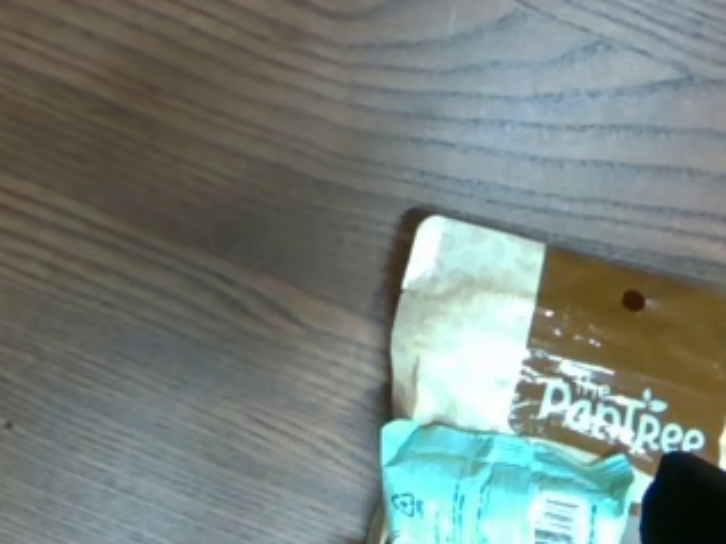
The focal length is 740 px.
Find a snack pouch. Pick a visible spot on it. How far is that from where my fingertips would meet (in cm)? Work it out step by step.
Where the fingertips would meet: at (271, 487), depth: about 9.5 cm
Snack pouch: at (510, 510), depth: about 23.5 cm
Forward = object depth - fingertip depth = 23.5 - 9.5 = 14.0 cm
Right of the fingertips: about 7.5 cm
Down from the fingertips: about 5.7 cm
Total distance = sqrt(forward^2 + right^2 + down^2) = sqrt(14.0^2 + 7.5^2 + 5.7^2) = 16.9 cm
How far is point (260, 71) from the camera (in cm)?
26.5
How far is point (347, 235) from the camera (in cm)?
27.3
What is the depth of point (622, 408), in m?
0.238
